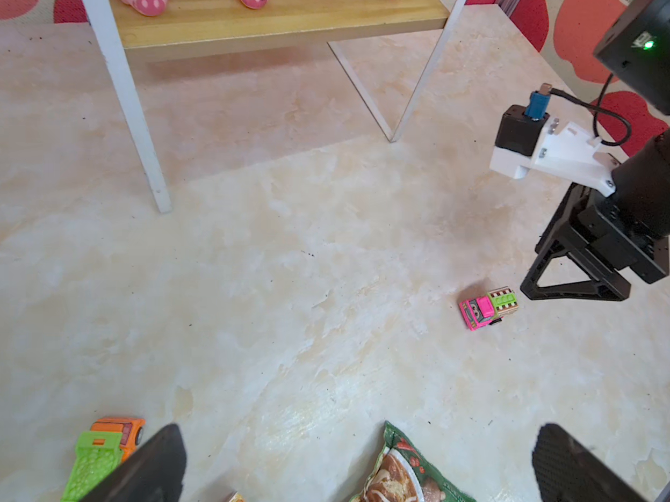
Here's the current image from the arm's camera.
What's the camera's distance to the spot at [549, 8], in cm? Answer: 67.3 centimetres
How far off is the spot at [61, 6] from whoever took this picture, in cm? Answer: 43.5 centimetres
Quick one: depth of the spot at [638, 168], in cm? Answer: 23.1 centimetres
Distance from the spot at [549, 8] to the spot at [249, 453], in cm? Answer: 86.9 centimetres
